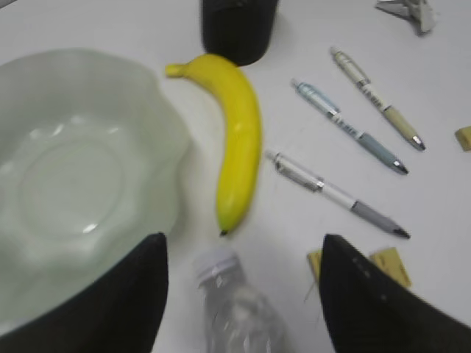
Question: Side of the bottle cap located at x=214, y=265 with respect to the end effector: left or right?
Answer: Easy: left.

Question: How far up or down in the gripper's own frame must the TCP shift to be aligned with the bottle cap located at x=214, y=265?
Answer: Move the gripper 9.0 cm down.

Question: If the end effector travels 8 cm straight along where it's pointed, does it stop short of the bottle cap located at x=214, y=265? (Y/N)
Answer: Y

